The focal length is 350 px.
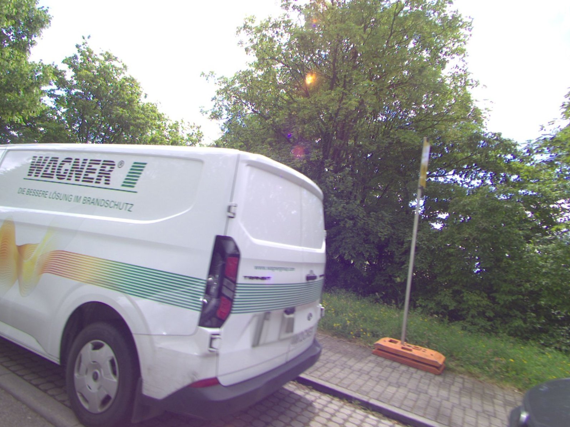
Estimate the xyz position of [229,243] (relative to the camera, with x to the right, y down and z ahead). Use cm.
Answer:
(-33, 17, 207)

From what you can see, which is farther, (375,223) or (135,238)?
(375,223)

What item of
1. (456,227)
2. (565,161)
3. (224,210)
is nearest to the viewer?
(224,210)

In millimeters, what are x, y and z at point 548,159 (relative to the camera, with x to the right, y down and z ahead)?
(6475, -1263, 8994)

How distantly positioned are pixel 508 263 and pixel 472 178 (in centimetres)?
662

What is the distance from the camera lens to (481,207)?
8.56 metres

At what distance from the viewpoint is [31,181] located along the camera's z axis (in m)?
3.00

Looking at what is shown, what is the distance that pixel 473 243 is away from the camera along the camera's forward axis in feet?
27.3

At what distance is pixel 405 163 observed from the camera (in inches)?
495

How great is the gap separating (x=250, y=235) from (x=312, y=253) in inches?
33.9

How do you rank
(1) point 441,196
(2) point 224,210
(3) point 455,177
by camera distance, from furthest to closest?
(3) point 455,177 → (1) point 441,196 → (2) point 224,210

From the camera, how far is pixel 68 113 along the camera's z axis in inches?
1069

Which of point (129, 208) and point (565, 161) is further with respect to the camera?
point (565, 161)

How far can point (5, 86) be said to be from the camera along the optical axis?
7.53 m

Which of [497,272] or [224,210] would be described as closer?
[224,210]

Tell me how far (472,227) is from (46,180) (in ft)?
27.9

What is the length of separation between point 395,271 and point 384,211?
2609 mm

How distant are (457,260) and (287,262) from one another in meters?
7.36

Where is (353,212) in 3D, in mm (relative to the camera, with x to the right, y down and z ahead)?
(2235, -1, 11684)

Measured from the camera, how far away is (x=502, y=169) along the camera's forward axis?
11617 millimetres

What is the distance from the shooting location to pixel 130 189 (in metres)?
2.48

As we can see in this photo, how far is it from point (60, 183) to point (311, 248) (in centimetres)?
211

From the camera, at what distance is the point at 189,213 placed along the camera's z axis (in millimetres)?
2204
